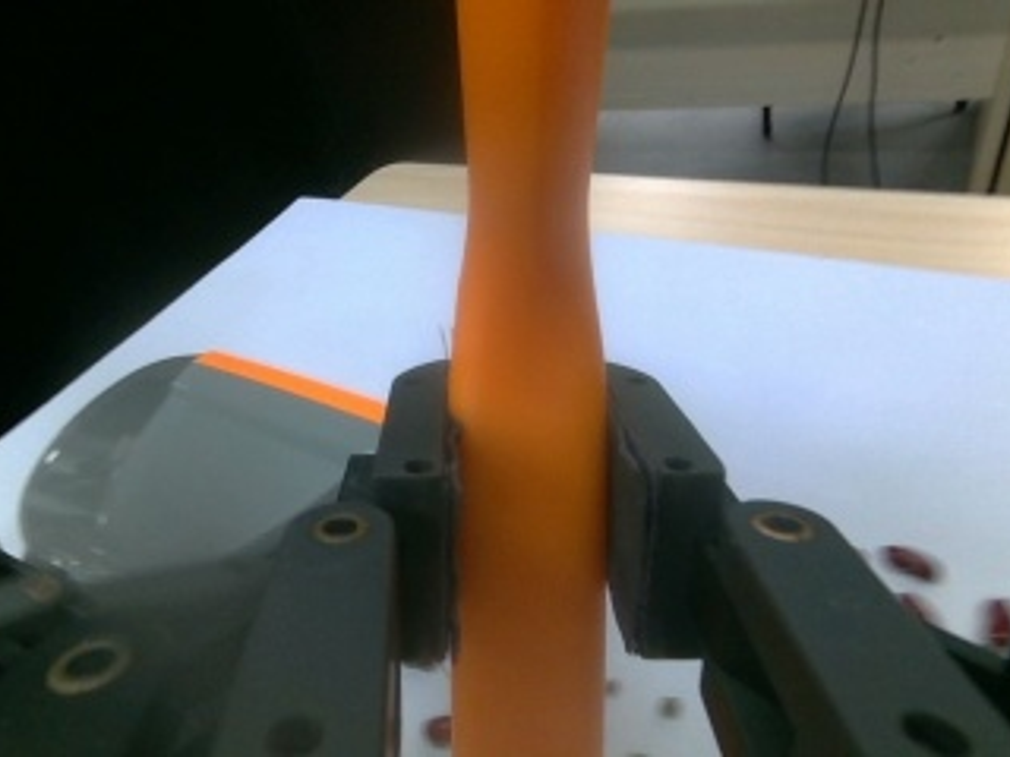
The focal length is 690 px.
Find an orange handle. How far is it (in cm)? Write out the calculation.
Location: (528, 373)
Opposite edges: (452, 378), (604, 378)
Span in pixels = 604 − 452 = 152 px
Actual span ≈ 1.9 cm
Depth = focal length × actual span / span in pixels = 690 × 1.9 / 152 = 8.6 cm
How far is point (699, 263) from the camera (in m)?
0.36
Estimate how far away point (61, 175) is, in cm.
79.5
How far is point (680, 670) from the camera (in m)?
0.22
